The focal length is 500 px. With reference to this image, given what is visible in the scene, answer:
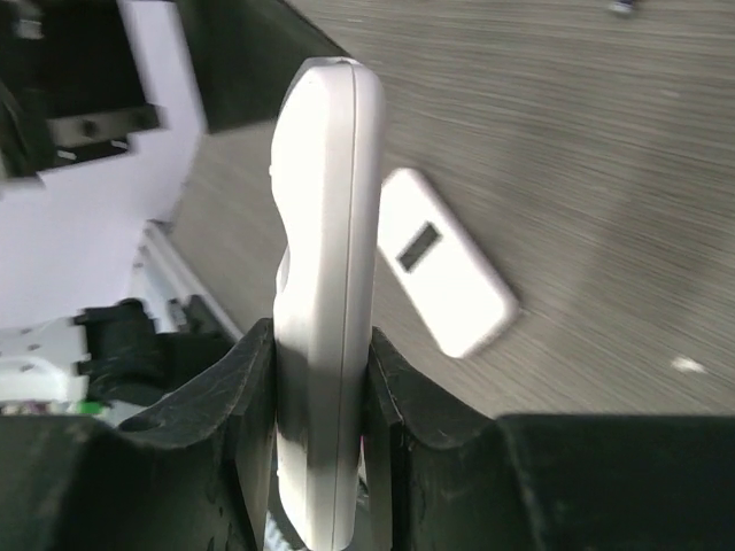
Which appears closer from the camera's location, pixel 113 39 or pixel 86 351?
pixel 113 39

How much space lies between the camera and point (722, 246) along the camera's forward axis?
231mm

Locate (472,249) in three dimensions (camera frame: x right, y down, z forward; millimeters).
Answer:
(64, -16, 312)

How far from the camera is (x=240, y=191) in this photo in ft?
1.767

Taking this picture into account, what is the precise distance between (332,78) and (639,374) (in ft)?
0.737

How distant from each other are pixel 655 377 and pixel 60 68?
280mm

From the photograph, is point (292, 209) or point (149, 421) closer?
point (149, 421)

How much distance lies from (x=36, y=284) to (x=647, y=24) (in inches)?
29.93

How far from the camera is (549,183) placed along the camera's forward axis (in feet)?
0.954

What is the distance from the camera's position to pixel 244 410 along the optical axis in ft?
0.262

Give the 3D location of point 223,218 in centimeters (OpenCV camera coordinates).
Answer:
(-16.7, -6.6, 56.2)

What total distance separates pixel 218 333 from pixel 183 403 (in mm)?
467

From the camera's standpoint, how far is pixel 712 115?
0.783ft

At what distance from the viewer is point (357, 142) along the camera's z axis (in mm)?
96

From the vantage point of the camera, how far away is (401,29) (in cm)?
38.7

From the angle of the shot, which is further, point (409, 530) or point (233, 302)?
point (233, 302)

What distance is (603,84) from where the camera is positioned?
27.4 centimetres

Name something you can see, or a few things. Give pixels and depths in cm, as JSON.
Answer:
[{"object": "remote control", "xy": [329, 230], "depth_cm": 10.0}]
